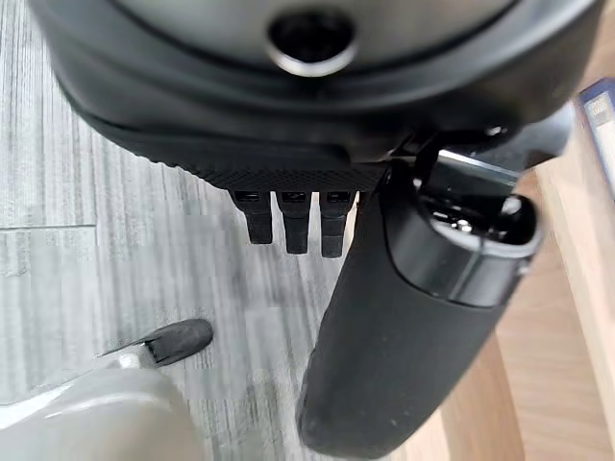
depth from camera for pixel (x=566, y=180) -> Looks like 34.8 cm.
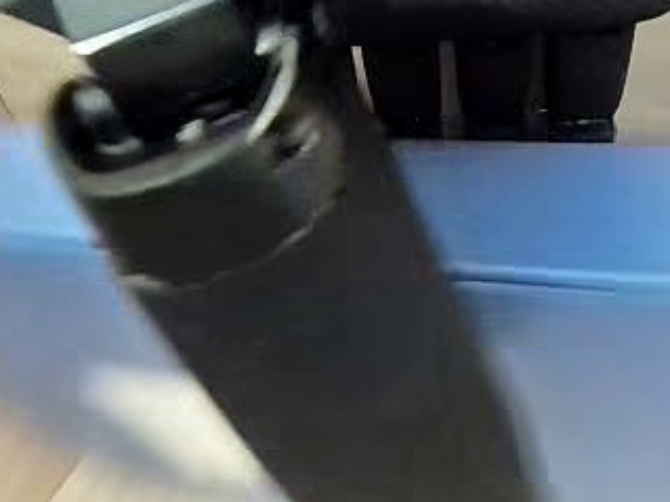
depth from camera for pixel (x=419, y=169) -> Looks like 8.8 cm.
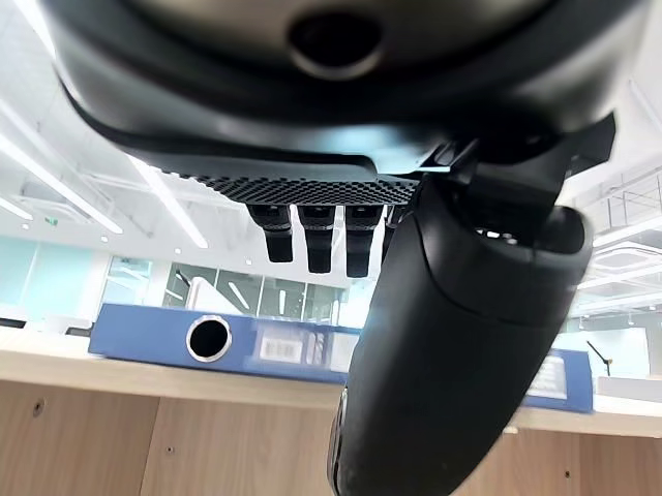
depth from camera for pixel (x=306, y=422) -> Looks like 41.4 cm.
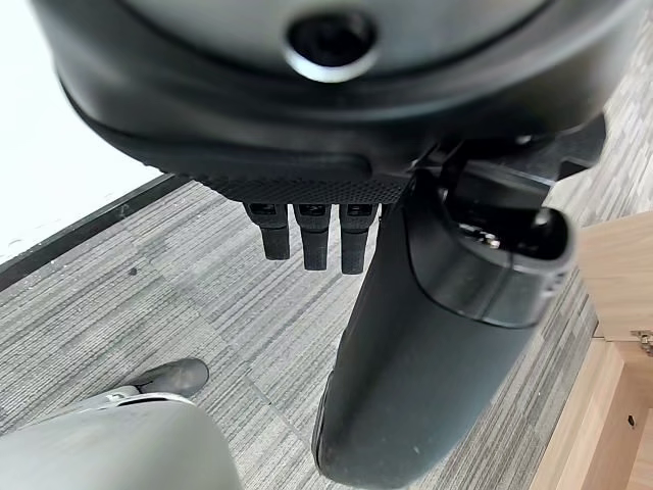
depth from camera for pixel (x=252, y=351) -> Looks like 58.9 cm.
